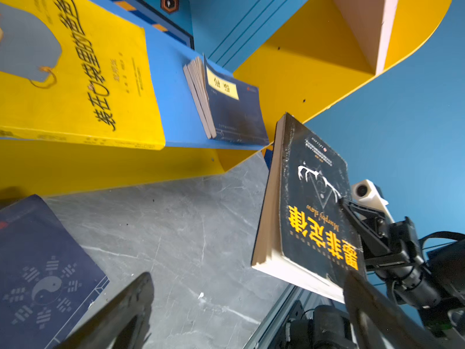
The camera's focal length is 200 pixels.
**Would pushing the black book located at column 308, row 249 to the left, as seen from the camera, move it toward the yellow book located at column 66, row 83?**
Yes

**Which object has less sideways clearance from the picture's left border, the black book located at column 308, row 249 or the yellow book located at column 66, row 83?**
The yellow book

